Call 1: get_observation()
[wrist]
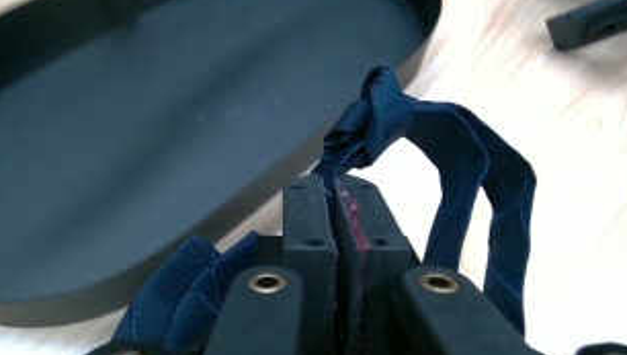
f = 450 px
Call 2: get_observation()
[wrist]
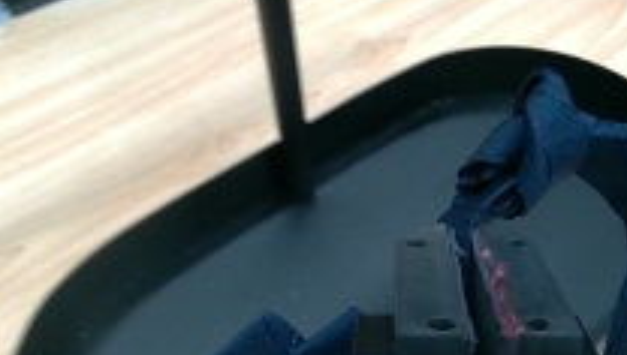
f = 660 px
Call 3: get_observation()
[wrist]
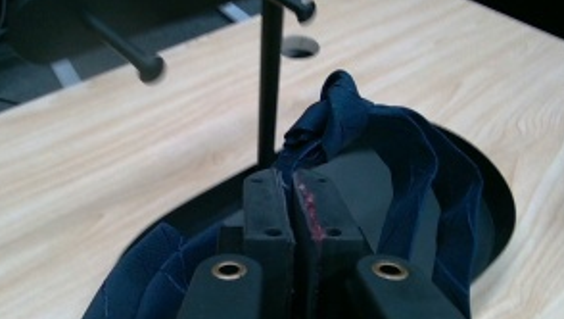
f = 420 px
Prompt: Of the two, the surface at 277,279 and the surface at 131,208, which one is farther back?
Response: the surface at 131,208

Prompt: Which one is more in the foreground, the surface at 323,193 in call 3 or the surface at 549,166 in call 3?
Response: the surface at 323,193 in call 3

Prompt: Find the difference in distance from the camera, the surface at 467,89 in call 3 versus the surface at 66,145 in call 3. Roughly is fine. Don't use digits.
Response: eight centimetres

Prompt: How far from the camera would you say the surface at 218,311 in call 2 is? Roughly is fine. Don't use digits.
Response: twenty-seven centimetres

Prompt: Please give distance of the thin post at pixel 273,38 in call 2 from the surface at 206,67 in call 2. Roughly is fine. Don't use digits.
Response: sixteen centimetres

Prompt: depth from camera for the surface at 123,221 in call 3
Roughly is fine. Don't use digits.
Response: thirty centimetres

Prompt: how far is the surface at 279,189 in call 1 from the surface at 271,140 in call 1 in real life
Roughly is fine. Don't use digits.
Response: three centimetres

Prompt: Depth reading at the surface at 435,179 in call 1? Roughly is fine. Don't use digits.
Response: twenty-one centimetres

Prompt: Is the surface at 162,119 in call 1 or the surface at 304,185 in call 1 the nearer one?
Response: the surface at 304,185 in call 1

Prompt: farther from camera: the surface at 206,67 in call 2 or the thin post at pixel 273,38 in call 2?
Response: the surface at 206,67 in call 2

